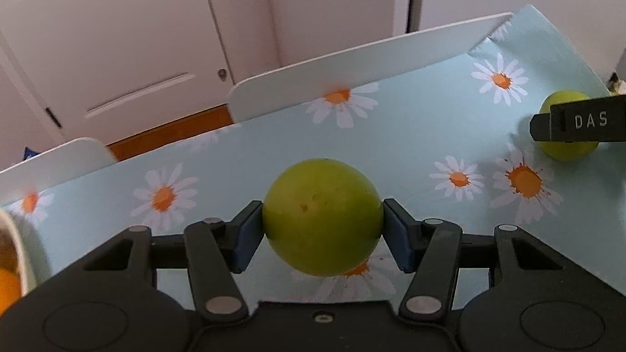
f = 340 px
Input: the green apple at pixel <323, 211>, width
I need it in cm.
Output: 4.9 centimetres.
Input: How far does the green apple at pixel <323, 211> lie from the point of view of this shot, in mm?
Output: 122 millimetres.
